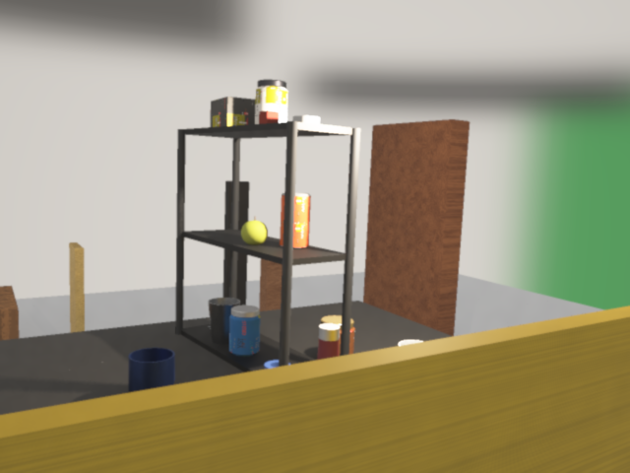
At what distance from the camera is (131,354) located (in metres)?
1.041

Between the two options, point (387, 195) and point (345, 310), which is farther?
point (387, 195)

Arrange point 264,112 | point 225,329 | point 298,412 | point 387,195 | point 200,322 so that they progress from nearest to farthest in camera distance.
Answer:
point 298,412, point 264,112, point 225,329, point 200,322, point 387,195

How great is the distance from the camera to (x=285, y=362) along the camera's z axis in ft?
3.568

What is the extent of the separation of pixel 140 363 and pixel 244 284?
6.032 ft

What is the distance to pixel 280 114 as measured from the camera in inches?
49.81

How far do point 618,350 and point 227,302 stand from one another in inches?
43.73

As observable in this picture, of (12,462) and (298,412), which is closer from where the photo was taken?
(12,462)

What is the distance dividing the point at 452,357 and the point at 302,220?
90.6 centimetres

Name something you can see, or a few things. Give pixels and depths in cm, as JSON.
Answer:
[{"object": "box", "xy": [232, 111], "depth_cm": 131.2}, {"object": "jar", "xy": [272, 99], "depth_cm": 125.3}, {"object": "mug", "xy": [151, 371], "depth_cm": 100.1}]

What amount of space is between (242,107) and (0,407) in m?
0.807

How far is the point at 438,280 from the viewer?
2195mm

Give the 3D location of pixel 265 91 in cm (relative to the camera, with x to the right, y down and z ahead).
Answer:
(-11.4, -33.2, 125.3)

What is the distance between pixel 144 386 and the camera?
1004 mm

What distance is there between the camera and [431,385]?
12.02 inches

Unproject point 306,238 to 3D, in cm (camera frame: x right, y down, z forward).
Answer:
(-1.9, 0.5, 122.0)

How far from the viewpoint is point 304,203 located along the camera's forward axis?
1.202 m

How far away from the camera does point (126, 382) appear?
113.6cm
